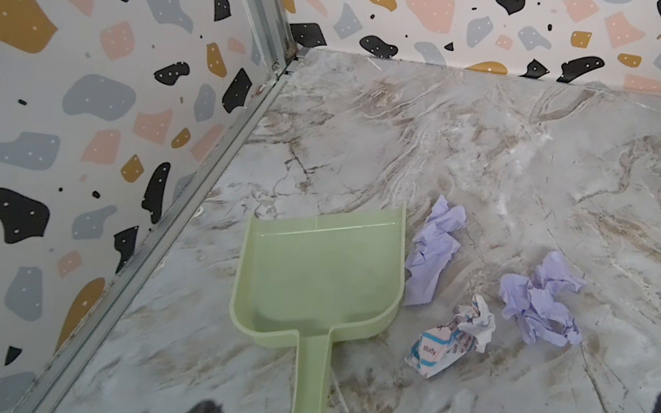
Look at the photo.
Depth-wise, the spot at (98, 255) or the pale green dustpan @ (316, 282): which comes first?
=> The pale green dustpan @ (316, 282).
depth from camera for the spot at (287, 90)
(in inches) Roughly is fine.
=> Around 20 in.
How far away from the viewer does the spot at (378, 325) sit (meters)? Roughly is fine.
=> Around 0.30 m.
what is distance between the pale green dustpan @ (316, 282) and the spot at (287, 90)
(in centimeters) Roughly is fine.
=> Around 24 cm.
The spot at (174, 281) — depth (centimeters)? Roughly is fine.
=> Around 38 cm.
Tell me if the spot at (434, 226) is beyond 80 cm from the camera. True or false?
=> False.
